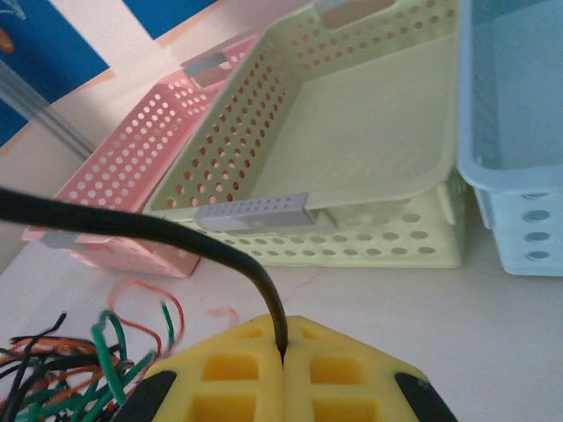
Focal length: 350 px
What's the camera depth reading for the surface at (288, 13)? Answer: 38.3 cm
Depth estimate for the surface at (260, 92), please. Answer: 37.2 cm
Camera-to-surface at (22, 183) range? Answer: 71.0 cm
